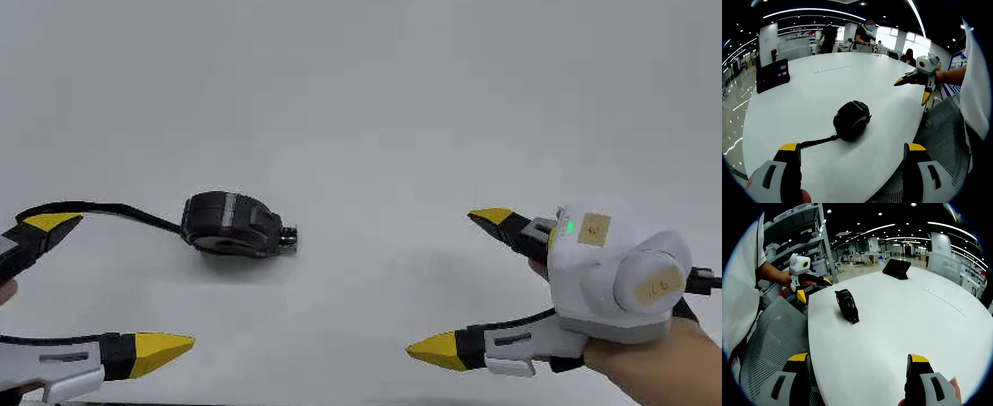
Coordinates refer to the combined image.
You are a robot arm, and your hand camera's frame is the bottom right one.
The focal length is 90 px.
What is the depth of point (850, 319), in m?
0.285
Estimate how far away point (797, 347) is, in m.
0.212
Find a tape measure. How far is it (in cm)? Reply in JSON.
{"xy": [846, 304], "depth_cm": 26.8}
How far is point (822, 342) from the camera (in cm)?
23.1
